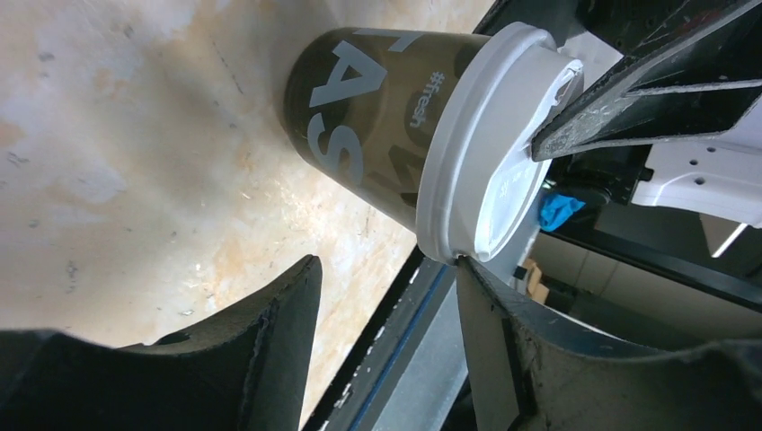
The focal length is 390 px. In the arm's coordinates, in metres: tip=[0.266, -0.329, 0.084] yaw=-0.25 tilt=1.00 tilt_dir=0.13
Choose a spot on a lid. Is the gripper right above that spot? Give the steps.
Lid: pixel (482, 177)
Spot straight below the gripper: (262, 210)
Offset right in the image: about 0.005 m
Offset up in the image: about 0.044 m
Image right, in the arm's axes = (cos(yaw), sin(yaw)) = (cos(-0.25), sin(-0.25)) = (0.969, -0.247)
Image up, in the arm's axes = (-sin(yaw), cos(yaw)) = (0.247, 0.969)
Move = offset right * image right + offset up * image up = 0.005 * (0.969, -0.247) + 0.044 * (0.247, 0.969) = (0.016, 0.041) m
Target = tip + move = (0.266, -0.329) + (0.016, 0.041) = (0.282, -0.288) m
Length of the move = sqrt(0.016^2 + 0.041^2) = 0.044 m
Lined up (within 0.02 m)? 0.044 >= 0.02, so no
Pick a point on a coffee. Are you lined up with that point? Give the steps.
Coffee: pixel (374, 78)
Spot straight below the gripper: (262, 210)
Offset right in the image: about 0.017 m
Offset up in the image: about 0.064 m
Image right, in the arm's axes = (cos(yaw), sin(yaw)) = (cos(-0.25), sin(-0.25)) = (0.969, -0.247)
Image up, in the arm's axes = (-sin(yaw), cos(yaw)) = (0.247, 0.969)
Move = offset right * image right + offset up * image up = 0.017 * (0.969, -0.247) + 0.064 * (0.247, 0.969) = (0.032, 0.058) m
Target = tip + move = (0.266, -0.329) + (0.032, 0.058) = (0.298, -0.271) m
Length of the move = sqrt(0.032^2 + 0.058^2) = 0.066 m
Lined up (within 0.02 m)? 0.066 >= 0.02, so no
